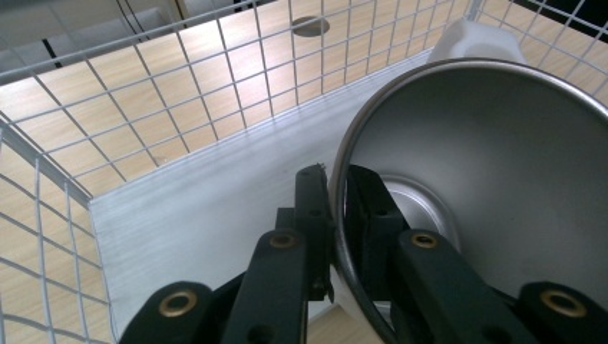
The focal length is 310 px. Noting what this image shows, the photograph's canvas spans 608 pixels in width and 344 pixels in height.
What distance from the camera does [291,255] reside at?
0.219 ft

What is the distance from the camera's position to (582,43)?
0.34 meters

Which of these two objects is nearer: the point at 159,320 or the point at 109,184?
the point at 159,320

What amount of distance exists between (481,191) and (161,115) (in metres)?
0.27

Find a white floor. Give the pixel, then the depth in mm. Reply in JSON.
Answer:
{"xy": [215, 208], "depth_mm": 215}

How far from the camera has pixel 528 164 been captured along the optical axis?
13.8 cm

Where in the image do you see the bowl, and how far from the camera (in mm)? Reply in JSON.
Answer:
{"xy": [495, 178], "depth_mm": 156}

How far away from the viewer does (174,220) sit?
21.2 cm

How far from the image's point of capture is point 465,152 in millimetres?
161

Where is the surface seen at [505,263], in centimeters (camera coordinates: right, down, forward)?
(9.6, 4.3, 14.7)

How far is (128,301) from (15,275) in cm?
9.2

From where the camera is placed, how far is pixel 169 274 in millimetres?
189

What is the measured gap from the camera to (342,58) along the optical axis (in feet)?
1.08

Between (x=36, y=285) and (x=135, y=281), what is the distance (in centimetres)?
7.4

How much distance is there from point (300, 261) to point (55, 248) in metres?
0.23

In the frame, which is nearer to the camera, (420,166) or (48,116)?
(420,166)

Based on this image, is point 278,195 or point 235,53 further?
point 235,53

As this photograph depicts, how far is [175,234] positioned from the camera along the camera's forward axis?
205mm

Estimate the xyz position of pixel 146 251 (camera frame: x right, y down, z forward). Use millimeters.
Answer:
(-101, 51, 198)
